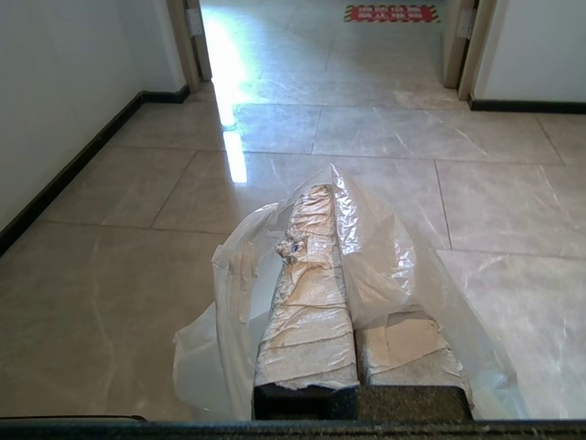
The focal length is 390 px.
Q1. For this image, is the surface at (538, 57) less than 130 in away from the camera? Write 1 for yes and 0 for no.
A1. 1

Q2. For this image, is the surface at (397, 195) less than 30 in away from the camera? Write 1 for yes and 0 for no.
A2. 0

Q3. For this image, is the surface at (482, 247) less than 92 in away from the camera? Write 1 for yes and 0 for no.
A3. 1

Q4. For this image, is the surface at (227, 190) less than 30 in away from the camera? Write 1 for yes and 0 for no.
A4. 0

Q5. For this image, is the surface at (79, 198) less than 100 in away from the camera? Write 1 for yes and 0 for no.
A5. 1

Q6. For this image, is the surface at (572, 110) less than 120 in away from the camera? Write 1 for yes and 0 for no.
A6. 1

